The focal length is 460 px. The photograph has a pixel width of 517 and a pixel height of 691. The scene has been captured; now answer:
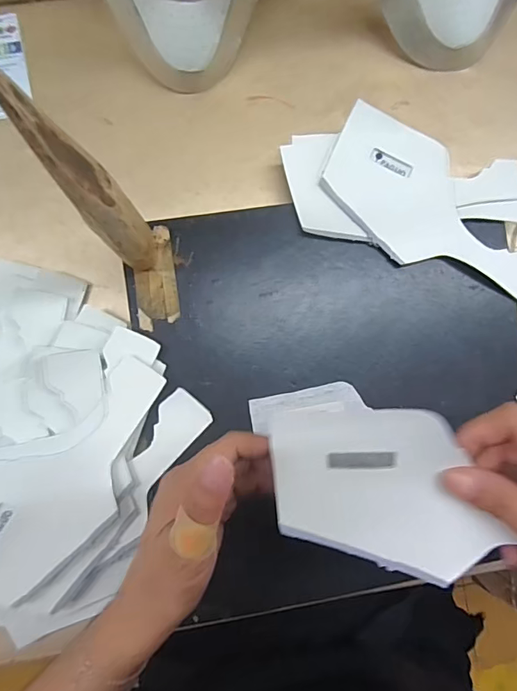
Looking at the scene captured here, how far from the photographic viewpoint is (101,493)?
33.7cm

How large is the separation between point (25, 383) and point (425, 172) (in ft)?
1.126

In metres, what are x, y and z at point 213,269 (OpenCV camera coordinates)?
(-0.035, -0.060, 0.359)

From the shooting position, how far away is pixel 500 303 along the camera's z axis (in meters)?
0.353

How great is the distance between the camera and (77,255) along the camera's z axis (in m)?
0.385

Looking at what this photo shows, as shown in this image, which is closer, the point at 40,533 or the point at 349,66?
the point at 40,533

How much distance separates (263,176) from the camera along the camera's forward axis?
1.262 feet

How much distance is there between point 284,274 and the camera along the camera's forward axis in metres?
0.359

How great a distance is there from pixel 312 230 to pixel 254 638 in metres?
0.327

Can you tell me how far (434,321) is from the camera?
35.3 cm

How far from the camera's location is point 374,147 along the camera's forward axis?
35.4cm

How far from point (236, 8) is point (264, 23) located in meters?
0.045

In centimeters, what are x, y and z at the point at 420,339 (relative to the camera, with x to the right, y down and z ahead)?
(12.8, -0.5, 35.3)

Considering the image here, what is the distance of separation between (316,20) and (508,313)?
11.45 inches

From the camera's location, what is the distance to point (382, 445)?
23.3cm

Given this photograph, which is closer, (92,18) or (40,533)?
(40,533)

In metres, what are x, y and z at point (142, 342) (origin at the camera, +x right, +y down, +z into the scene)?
(-0.086, -0.002, 0.343)

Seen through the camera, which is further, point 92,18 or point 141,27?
point 92,18

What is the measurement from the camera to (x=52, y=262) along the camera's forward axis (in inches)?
14.98

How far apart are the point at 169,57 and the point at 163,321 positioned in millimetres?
204

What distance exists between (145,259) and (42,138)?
144mm
